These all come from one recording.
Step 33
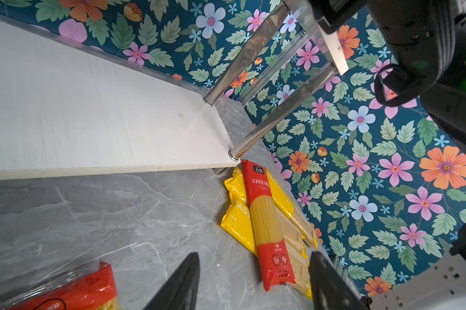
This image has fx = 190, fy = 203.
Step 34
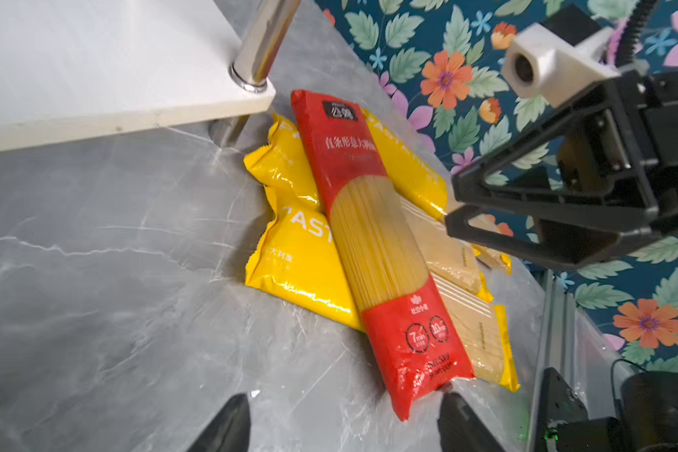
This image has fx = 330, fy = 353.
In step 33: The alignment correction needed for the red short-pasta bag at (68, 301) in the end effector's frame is 171 mm left and 103 mm down.
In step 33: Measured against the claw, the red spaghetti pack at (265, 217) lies right.
